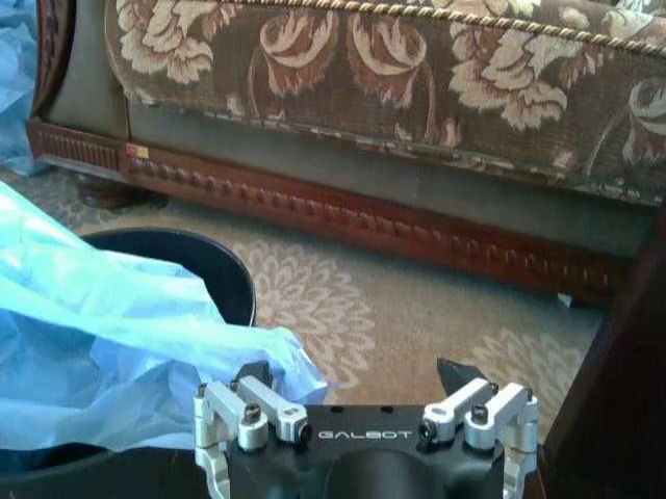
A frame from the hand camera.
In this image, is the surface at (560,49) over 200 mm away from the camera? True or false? True.
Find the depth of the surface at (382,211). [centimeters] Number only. 73.5
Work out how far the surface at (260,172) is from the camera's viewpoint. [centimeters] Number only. 76.3
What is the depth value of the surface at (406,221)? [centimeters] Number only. 73.2
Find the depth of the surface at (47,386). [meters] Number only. 0.190
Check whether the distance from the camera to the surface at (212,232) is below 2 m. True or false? True.
